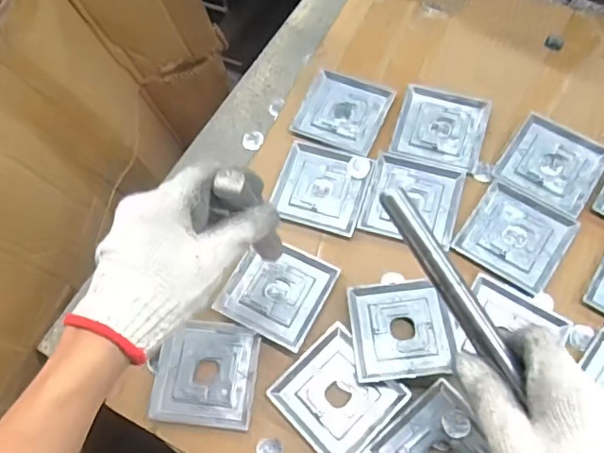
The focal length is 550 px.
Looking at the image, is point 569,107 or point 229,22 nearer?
point 569,107

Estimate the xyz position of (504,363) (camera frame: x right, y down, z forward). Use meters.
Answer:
(0.127, 0.086, 0.343)

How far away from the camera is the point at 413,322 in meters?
0.489

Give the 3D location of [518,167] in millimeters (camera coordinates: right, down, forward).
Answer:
(220, -60, 555)

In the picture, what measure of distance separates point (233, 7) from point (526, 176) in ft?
4.298

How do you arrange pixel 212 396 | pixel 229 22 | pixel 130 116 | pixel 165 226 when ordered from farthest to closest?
pixel 229 22, pixel 130 116, pixel 212 396, pixel 165 226

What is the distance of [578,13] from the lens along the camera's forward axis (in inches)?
25.00

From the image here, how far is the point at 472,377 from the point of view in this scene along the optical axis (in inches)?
13.46

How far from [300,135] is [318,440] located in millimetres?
305

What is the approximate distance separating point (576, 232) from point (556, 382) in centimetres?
24.9

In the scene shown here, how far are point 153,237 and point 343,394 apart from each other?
0.222 meters

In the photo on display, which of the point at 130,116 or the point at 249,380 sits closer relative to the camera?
the point at 249,380

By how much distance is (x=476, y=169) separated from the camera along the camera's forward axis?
0.557 metres

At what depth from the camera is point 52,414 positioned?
329 millimetres

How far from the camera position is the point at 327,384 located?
47.8cm

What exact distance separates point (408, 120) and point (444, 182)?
0.270 feet

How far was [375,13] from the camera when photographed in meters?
0.645

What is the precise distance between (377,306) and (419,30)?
13.50 inches

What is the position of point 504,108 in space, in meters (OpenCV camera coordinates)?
(0.219, -0.128, 0.589)

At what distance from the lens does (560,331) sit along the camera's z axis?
478 mm

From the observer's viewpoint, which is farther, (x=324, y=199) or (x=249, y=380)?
(x=324, y=199)

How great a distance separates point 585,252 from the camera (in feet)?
1.661

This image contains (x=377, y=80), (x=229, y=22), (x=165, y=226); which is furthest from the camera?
(x=229, y=22)
